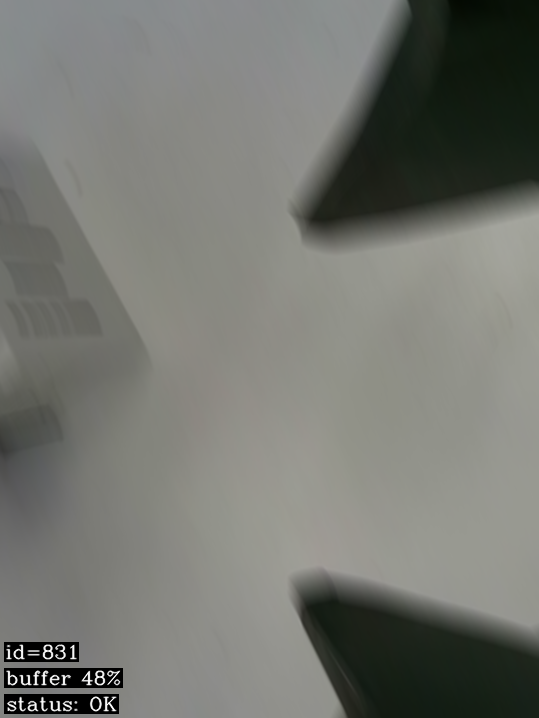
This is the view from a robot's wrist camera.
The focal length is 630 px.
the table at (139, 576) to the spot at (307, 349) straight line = 235 mm
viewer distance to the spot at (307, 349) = 415 mm
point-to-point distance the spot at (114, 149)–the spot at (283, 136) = 138 mm
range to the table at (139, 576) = 491 mm
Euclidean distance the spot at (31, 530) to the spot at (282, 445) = 263 mm
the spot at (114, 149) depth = 466 mm
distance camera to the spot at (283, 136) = 409 mm
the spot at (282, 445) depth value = 428 mm
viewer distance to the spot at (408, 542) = 396 mm
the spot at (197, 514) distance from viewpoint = 462 mm
